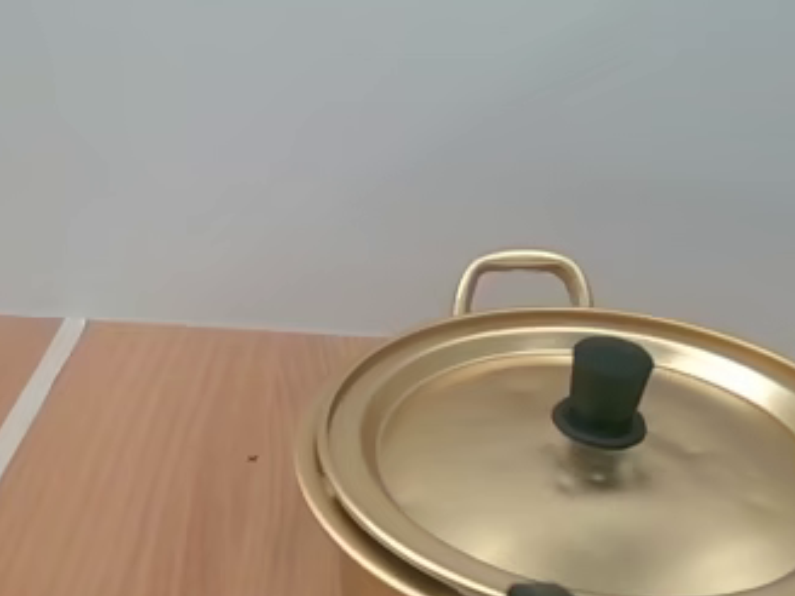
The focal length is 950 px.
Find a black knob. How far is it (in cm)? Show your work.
Pixel: (597, 415)
Opposite edges: (596, 444), (614, 336)
Apparent size = sqrt((614 - 596)^2 + (444 - 336)^2) = 109 px
True size ≈ 3.2 cm
Depth = focal length * true size / apparent size = 950 * 3.2 / 109 = 27.9 cm
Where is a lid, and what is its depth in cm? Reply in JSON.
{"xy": [645, 463], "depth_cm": 27.2}
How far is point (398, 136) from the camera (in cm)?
43.9
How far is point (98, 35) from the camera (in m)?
0.418
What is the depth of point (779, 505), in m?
0.261
